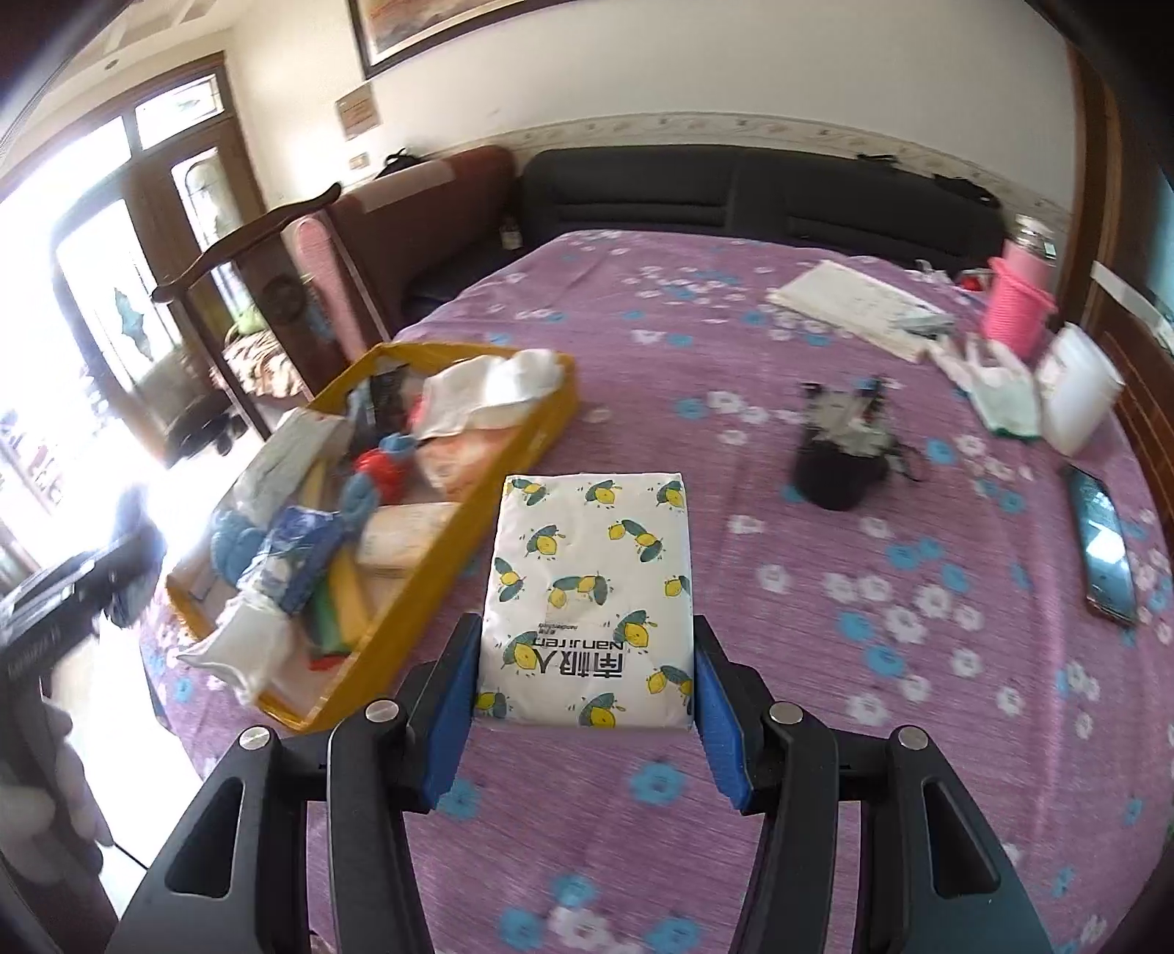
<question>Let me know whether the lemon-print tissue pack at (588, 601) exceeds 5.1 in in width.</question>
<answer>No</answer>
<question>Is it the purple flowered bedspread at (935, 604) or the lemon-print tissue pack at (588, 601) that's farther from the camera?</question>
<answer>purple flowered bedspread</answer>
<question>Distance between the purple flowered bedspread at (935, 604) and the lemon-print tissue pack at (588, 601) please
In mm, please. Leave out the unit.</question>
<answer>228</answer>
